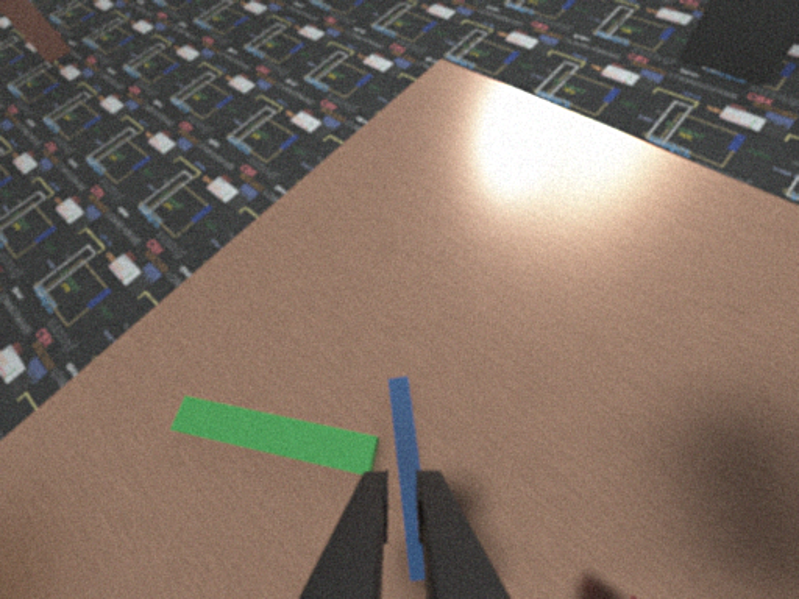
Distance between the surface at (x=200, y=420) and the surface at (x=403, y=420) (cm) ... 12
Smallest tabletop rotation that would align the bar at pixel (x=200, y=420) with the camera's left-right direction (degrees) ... 12
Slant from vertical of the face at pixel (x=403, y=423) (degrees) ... 89
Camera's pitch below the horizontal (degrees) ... 63
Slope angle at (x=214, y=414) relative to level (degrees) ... 0
